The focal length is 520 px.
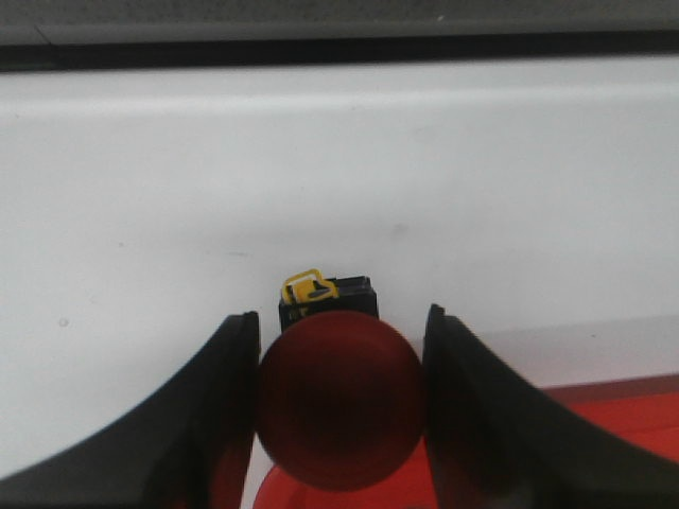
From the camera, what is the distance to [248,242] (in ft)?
0.85

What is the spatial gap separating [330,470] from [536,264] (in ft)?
0.65

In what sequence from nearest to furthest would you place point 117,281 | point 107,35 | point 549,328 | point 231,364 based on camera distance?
point 231,364, point 107,35, point 117,281, point 549,328

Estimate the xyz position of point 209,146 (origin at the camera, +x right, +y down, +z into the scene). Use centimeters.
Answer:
(-6.5, -4.2, 26.0)

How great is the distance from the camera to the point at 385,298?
0.26 meters

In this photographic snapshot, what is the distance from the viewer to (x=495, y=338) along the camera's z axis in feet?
0.87

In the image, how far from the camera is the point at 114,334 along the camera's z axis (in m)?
0.24

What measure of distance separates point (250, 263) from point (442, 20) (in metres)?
0.14

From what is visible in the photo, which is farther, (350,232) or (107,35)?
(350,232)

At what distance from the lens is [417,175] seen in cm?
27.2

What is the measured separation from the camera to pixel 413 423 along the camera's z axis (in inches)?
4.30

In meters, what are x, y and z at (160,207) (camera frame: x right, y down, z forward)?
(-0.087, -0.012, 0.254)

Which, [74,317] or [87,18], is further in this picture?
[74,317]

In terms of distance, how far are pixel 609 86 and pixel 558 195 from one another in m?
0.07

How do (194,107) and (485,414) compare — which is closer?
(485,414)

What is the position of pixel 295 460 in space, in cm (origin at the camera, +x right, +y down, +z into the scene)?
(-0.9, 4.7, 10.8)

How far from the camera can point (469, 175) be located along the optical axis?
27.5 cm

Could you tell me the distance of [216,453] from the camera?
0.08 m

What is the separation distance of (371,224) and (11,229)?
0.561 feet

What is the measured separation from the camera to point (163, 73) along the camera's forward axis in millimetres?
261

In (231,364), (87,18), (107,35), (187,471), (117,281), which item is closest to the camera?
(187,471)

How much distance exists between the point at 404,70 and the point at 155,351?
189 millimetres
